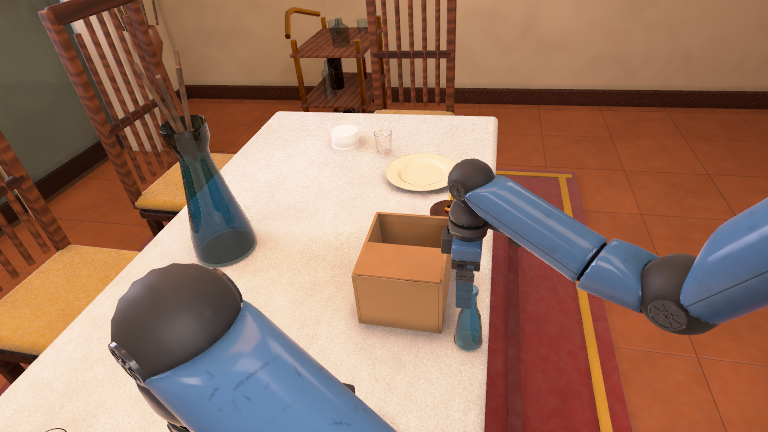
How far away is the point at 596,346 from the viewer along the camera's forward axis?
1.826m

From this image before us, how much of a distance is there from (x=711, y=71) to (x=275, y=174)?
3.556 m

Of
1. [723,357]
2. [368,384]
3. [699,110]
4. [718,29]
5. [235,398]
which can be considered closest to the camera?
[235,398]

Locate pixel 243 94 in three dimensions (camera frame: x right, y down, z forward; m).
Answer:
(-1.366, -1.181, 4.376)

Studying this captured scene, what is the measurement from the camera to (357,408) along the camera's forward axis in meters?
0.254

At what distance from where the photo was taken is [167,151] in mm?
2224

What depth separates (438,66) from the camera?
2.444 m

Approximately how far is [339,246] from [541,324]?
1092mm

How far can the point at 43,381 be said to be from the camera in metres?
1.010

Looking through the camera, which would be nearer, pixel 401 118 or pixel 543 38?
pixel 401 118

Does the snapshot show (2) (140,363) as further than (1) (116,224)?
No

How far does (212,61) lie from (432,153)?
3.456 meters

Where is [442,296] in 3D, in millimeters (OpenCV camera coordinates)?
(126, 173, 967)

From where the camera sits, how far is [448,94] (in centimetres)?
252.3

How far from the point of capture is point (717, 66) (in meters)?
3.435

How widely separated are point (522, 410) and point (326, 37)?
8.193 feet

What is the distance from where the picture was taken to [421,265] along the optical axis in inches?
39.02

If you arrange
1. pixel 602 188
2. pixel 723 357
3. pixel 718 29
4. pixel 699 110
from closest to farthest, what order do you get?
pixel 723 357 < pixel 602 188 < pixel 718 29 < pixel 699 110

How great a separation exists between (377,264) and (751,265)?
680 mm

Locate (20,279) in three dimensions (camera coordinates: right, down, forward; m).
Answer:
(-1.985, 0.347, 2.458)

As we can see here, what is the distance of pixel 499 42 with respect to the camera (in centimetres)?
367.2

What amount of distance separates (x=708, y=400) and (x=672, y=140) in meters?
2.130

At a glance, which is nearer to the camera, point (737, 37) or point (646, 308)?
point (646, 308)
